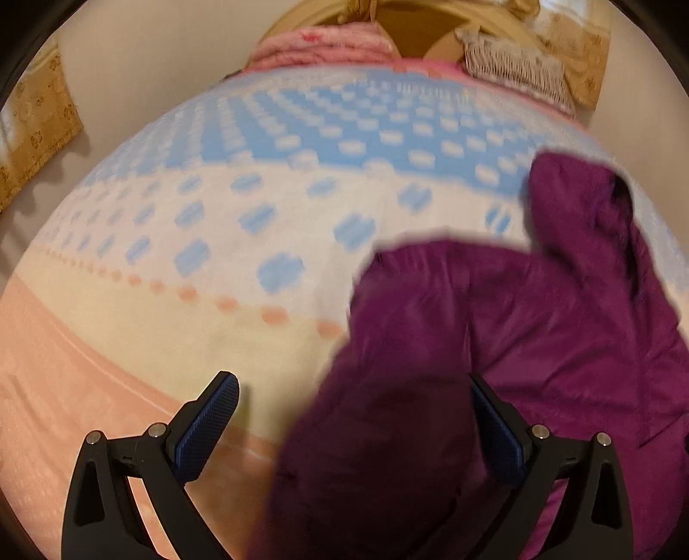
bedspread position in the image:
(181, 328)
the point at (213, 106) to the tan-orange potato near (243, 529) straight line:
no tan-orange potato in view
